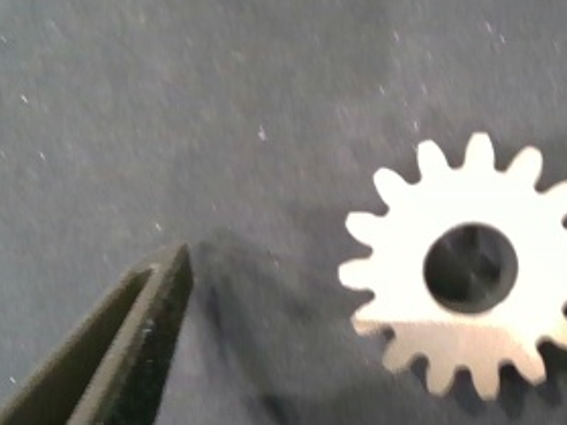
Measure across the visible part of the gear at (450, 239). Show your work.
True size ≈ 3.7 cm
Edges: (387, 169), (540, 341)
Size in the image = √((540 - 387)² + (341 - 169)²) = 230 px
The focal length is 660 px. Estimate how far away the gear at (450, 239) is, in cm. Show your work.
Distance = focal length × true size / size in the image = 660 × 3.7 / 230 = 10.6 cm
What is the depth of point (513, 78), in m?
0.126
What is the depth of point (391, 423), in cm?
13.5
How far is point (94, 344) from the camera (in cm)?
9.6
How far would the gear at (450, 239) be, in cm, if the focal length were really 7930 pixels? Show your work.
Distance = focal length × true size / size in the image = 7930 × 3.7 / 230 = 127.6 cm
